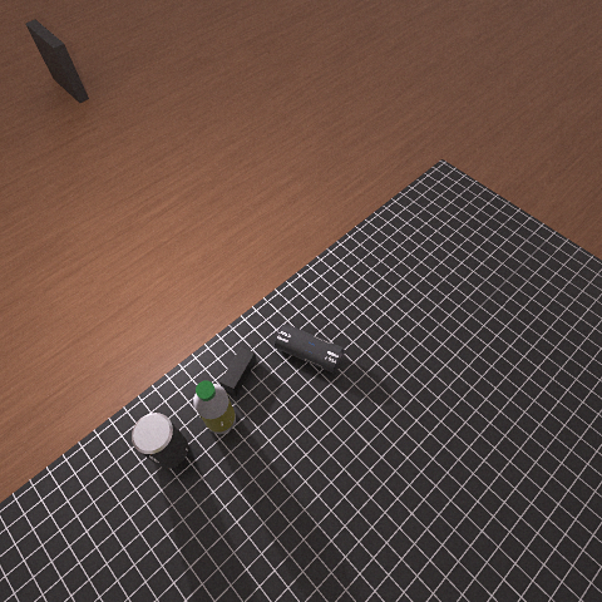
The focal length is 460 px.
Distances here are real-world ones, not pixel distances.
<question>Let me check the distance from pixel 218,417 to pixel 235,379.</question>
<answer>10.6 cm</answer>
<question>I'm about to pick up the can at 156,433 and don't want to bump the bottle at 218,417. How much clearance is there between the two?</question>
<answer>4.3 cm</answer>
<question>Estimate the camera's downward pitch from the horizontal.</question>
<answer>59°</answer>
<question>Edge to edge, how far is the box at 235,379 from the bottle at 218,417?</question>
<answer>2.3 cm</answer>
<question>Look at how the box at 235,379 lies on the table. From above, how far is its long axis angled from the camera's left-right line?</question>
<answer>64°</answer>
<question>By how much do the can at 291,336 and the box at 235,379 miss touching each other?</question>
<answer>4.2 cm</answer>
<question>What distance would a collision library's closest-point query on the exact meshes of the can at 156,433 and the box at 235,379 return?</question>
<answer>11.0 cm</answer>
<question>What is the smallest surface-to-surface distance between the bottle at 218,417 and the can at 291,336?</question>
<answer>14.1 cm</answer>
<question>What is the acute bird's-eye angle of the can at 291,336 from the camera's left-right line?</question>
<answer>25°</answer>
